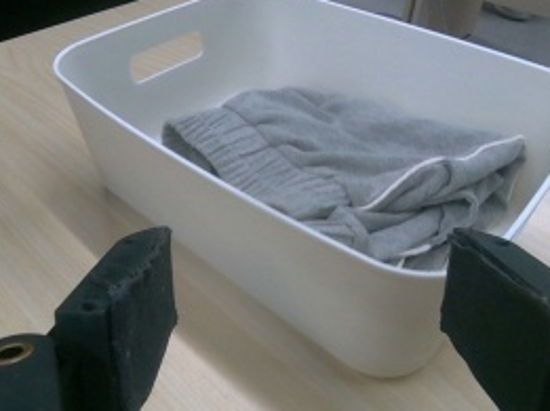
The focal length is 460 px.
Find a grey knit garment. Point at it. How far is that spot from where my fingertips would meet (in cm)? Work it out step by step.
Where the fingertips would meet: pixel (302, 260), depth: about 11.2 cm
Grey knit garment: pixel (386, 178), depth: about 26.0 cm
Forward = object depth - fingertip depth = 26.0 - 11.2 = 14.8 cm
Right of the fingertips: about 6.0 cm
Down from the fingertips: about -3.6 cm
Straight-line distance = sqrt(forward^2 + right^2 + down^2) = sqrt(14.8^2 + 6.0^2 + (-3.6)^2) = 16.4 cm
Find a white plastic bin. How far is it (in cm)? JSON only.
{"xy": [262, 38], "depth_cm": 38.8}
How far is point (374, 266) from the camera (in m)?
0.161
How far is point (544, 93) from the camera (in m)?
0.270
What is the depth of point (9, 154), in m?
0.367
